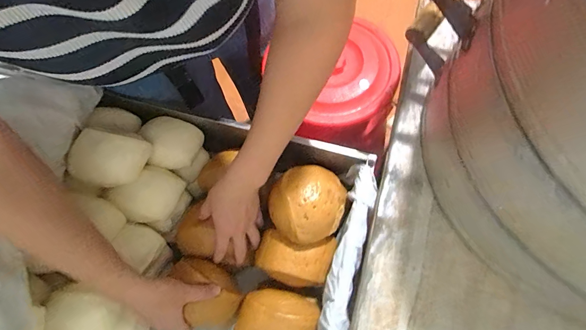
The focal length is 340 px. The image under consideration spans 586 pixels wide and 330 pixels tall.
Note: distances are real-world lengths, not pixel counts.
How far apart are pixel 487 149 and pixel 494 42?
10.2 centimetres

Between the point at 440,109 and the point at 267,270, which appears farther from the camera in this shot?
the point at 267,270

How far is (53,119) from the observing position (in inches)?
18.42

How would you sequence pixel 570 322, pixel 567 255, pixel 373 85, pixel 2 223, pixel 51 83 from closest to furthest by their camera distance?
1. pixel 567 255
2. pixel 2 223
3. pixel 570 322
4. pixel 51 83
5. pixel 373 85

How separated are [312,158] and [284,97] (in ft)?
0.576

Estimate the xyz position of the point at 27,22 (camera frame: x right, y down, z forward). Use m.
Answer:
(-0.168, -0.091, 0.215)

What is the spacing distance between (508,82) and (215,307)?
467 mm

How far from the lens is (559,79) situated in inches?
9.51

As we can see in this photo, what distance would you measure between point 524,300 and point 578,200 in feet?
0.777

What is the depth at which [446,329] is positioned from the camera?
435 mm

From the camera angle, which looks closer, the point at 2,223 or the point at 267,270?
the point at 2,223

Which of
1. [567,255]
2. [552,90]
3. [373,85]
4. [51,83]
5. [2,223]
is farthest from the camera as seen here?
[373,85]

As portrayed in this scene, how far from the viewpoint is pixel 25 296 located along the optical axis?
412 mm

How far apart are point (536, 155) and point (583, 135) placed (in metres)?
0.045

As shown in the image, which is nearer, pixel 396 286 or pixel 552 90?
pixel 552 90

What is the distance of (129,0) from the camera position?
9.13 inches

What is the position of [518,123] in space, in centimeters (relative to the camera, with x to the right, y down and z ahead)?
(19.3, -3.6, 28.8)

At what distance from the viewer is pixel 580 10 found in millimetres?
216

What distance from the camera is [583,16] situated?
0.215 metres

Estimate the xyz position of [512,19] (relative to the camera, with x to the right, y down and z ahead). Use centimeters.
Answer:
(18.6, -12.3, 28.5)

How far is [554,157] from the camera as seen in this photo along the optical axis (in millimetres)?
266

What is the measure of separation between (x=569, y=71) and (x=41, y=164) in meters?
0.511

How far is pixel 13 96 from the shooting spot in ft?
1.435
